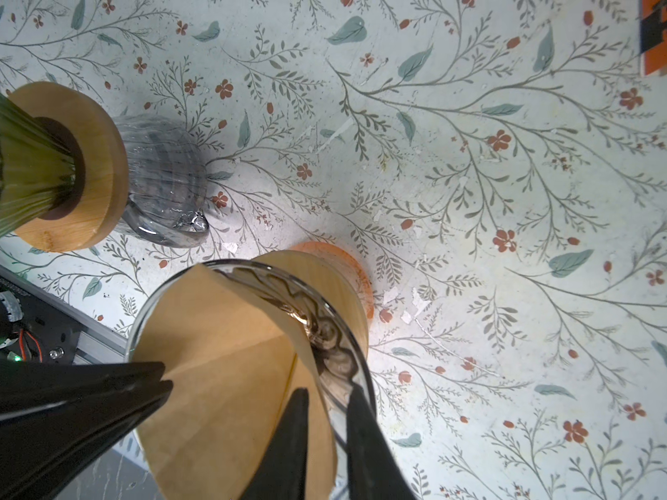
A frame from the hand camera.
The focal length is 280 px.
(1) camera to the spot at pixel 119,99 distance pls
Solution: 0.277 metres
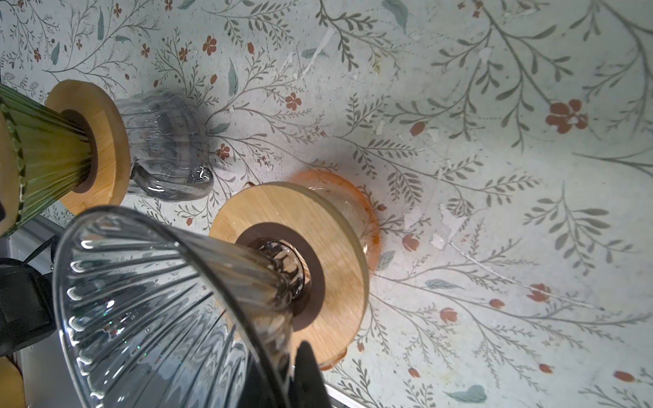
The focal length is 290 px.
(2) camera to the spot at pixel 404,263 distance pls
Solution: 0.236 metres
